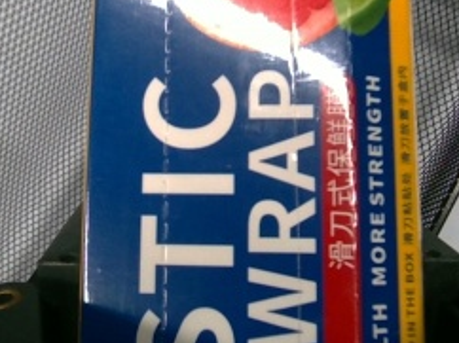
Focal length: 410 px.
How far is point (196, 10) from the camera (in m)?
0.074
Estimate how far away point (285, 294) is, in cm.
6.9
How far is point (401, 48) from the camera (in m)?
0.072
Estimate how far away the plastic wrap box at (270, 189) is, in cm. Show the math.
Physical size ≈ 5.8 cm
Edge pixels: (86, 189), (418, 189)
Apparent size = 418 − 86 = 332 px
Distance = focal length × physical size / apparent size = 410 × 5.8 / 332 = 7.2 cm
